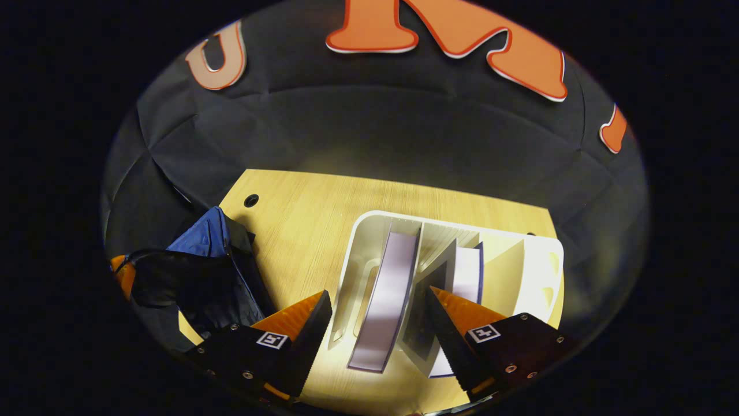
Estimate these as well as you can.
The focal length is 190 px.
### Which one's further back, the white plastic bookshelf at (369, 231) or the spot at (476, 210)?
A. the white plastic bookshelf at (369, 231) B. the spot at (476, 210)
B

### What is the distance between the spot at (515, 263) and the white plastic bookshelf at (369, 231), measured point to point?
A. 18.8 in B. 37.4 in C. 4.7 in D. 9.4 in
D

### Of the two, the spot at (440, 337) and the spot at (515, 263), which one is farther back?
A. the spot at (440, 337) B. the spot at (515, 263)
B

### How far away from the viewer does the spot at (355, 275) sit?
A. 18.5 in B. 12.8 in
B

### Need the farther of the spot at (327, 305) and the spot at (318, 103) from the camera.
A. the spot at (318, 103) B. the spot at (327, 305)
A

### Estimate depth: the spot at (487, 127).
A. 1.1 in B. 4.7 in C. 2.3 in D. 9.7 in
D

